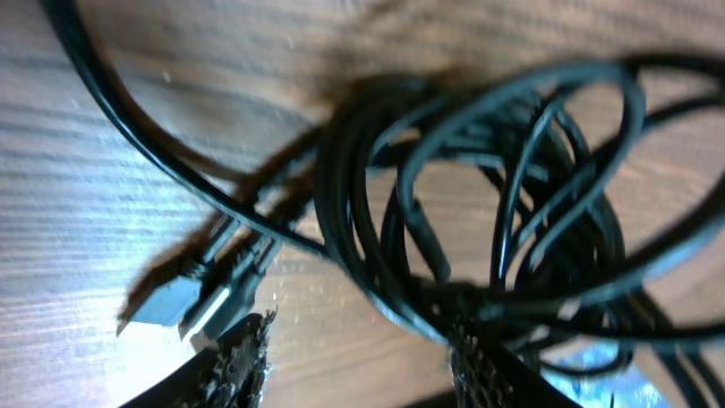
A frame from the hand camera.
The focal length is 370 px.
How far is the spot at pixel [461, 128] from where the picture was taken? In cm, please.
around 10.8 cm
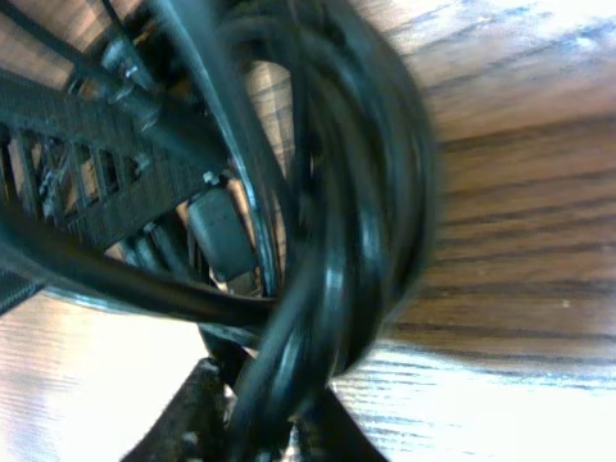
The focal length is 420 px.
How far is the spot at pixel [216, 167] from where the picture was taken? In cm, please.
around 10.2 cm
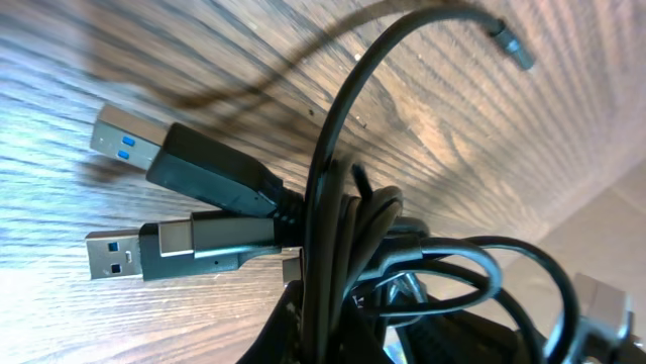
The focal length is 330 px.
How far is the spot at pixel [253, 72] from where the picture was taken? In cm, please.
around 9.0 cm
